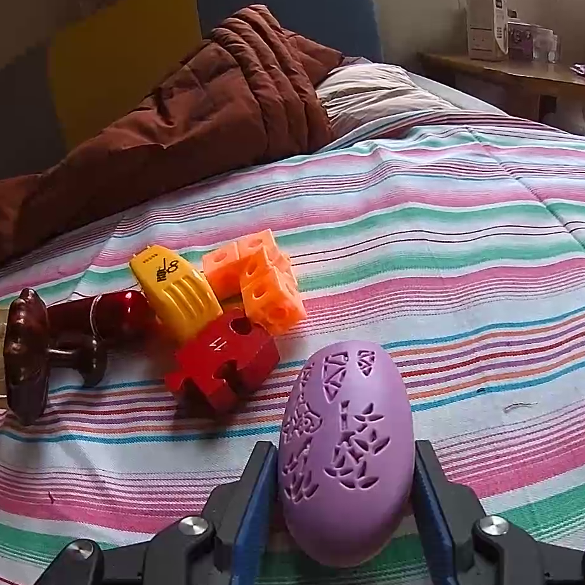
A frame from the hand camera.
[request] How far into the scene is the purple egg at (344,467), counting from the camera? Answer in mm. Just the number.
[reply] 97
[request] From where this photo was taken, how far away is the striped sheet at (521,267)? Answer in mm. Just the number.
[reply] 188
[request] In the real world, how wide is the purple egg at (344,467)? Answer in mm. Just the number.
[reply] 38
